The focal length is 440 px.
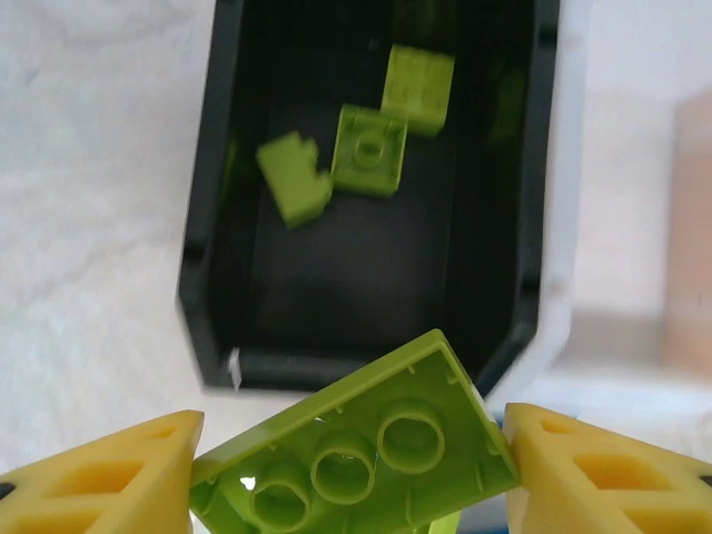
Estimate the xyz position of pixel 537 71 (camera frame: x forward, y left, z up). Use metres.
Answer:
(0.151, -0.066, 0.069)

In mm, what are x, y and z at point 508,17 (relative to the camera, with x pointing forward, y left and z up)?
(172, -63, 100)

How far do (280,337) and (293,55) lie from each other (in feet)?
0.466

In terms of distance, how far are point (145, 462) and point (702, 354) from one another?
0.828 feet

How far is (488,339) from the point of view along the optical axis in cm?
16.6

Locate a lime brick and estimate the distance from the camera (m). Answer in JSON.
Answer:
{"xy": [356, 439], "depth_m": 0.086}

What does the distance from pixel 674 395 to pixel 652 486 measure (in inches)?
5.84

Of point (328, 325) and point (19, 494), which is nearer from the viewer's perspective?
point (19, 494)

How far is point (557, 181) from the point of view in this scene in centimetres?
14.9

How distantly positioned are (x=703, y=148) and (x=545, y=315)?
0.515 ft

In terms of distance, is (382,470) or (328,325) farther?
(328,325)

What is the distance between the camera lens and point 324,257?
0.218m

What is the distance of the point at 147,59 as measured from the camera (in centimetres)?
21.9

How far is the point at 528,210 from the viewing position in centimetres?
14.9

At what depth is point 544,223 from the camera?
0.148 meters

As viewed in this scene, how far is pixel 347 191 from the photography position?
0.717ft

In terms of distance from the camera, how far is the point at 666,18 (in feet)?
0.778

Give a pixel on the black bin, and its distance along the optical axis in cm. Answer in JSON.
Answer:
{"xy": [206, 223], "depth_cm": 14.0}

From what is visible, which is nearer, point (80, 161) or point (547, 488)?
point (547, 488)
